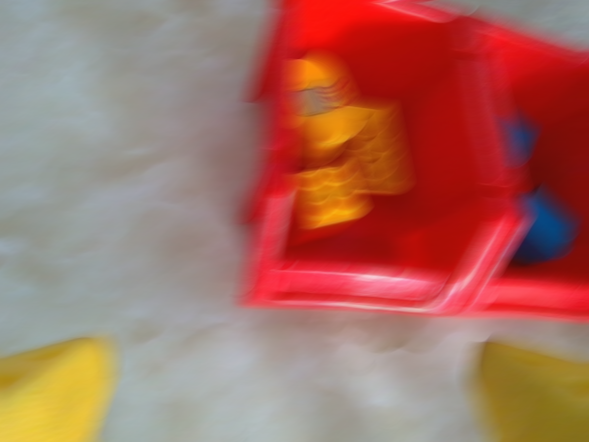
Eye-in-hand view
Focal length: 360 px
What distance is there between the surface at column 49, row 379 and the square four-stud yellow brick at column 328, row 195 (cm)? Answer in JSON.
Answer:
{"result_cm": 15.0}
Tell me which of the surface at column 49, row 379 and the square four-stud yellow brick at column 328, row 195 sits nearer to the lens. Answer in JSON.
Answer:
{"result": "surface at column 49, row 379"}
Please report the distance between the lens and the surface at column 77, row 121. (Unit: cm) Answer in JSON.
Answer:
{"result_cm": 21.4}
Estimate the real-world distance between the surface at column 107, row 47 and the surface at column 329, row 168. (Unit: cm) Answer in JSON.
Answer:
{"result_cm": 17.0}
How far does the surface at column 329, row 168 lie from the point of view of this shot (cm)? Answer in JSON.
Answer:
{"result_cm": 20.0}
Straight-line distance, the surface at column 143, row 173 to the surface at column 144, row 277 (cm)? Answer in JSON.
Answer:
{"result_cm": 6.3}
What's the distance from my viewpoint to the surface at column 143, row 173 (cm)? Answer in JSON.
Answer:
{"result_cm": 21.5}
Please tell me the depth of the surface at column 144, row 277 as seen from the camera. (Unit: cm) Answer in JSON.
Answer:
{"result_cm": 19.6}
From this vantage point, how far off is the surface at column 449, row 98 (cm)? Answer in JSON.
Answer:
{"result_cm": 21.6}
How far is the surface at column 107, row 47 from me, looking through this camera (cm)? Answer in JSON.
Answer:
{"result_cm": 23.6}
